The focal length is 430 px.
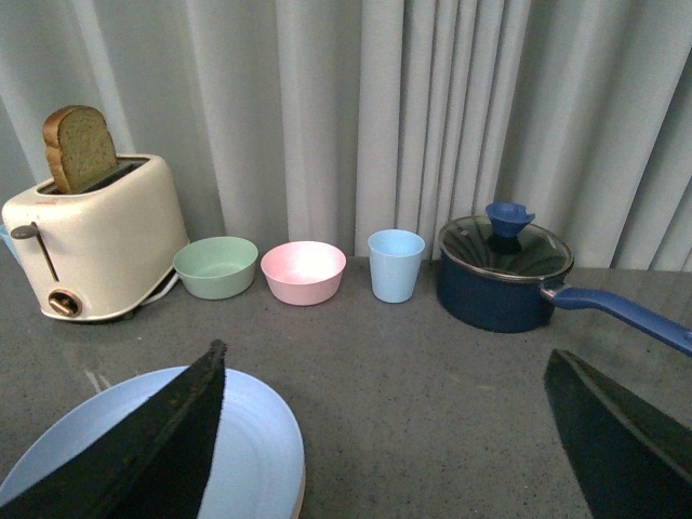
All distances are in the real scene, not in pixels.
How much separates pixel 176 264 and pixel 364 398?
33.0 centimetres

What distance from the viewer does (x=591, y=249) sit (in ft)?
2.222

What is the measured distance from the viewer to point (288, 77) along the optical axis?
555 mm

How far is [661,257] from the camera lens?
67.7 cm

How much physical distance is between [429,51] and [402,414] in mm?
425

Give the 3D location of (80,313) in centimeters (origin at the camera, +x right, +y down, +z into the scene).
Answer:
(-32.3, 5.8, 51.9)

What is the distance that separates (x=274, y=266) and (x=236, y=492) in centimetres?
33.6

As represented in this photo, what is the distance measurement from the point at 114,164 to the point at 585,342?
66.8cm

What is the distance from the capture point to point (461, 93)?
55.3 cm

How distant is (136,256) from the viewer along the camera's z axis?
0.553 meters

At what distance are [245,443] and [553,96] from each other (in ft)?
1.841

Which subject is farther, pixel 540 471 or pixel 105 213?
pixel 105 213

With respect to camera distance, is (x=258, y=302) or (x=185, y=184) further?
(x=185, y=184)

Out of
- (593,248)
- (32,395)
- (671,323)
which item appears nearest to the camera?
(671,323)

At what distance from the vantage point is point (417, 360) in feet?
1.618

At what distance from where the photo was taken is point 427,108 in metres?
0.571

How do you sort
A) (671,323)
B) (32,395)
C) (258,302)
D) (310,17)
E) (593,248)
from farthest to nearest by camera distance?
1. (593,248)
2. (258,302)
3. (310,17)
4. (32,395)
5. (671,323)

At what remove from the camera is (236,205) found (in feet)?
2.217

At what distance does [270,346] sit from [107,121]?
0.420 m

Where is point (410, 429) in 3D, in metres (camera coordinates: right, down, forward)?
(0.061, 0.157, 0.408)

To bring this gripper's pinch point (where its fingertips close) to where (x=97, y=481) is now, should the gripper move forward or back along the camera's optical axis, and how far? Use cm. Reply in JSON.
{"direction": "back", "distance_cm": 3.9}

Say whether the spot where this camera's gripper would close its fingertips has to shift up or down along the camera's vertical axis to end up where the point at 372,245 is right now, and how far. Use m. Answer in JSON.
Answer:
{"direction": "up", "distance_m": 0.049}

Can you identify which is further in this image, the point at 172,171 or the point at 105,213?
the point at 172,171

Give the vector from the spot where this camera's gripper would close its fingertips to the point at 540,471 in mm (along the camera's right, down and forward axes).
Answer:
(160, 157, 269)

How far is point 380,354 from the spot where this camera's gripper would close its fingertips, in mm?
412

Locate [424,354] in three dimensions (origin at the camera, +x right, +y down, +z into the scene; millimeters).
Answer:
(91, 104, 503)

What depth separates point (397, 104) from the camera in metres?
0.565
